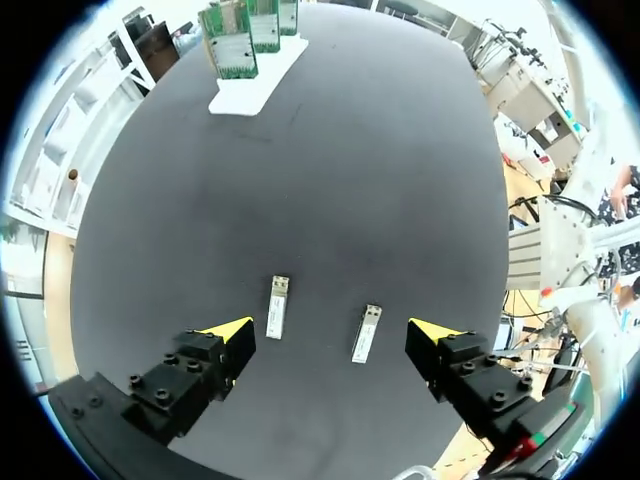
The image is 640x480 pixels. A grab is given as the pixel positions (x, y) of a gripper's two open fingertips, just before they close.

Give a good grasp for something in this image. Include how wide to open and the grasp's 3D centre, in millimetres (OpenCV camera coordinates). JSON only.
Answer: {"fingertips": [[252, 304], [305, 303]], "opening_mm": 49, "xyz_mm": [-46, 53, 181]}

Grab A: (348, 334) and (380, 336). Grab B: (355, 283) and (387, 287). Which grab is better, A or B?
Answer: A

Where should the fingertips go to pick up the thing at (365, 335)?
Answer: [[346, 331], [382, 337]]

